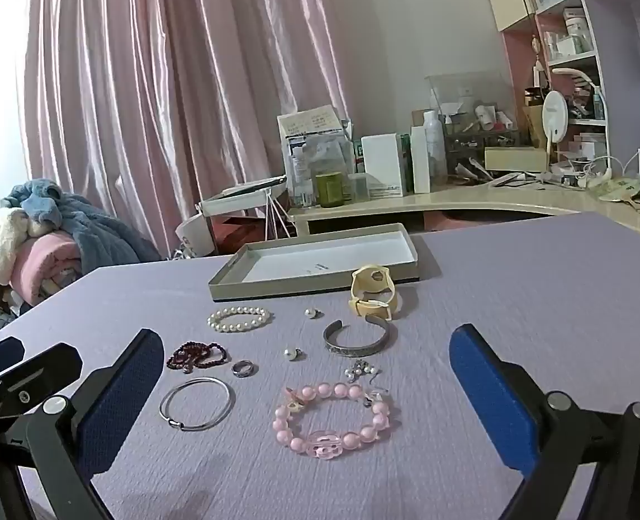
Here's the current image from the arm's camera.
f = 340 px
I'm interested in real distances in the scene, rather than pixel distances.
The point at <172, 77> lies at a distance from the point at <43, 199> of about 69 centimeters.
The distance from the camera to the point at <29, 176> comes out to 133 centimeters.
The point at <172, 77> lies at roughly 110 centimeters from the camera.
Comparing how far the point at <480, 354> and the point at <257, 11> are from the camera, the nearer is the point at <480, 354>.
Seen from the camera, the point at <572, 280> lies at a depth of 35 centimeters.
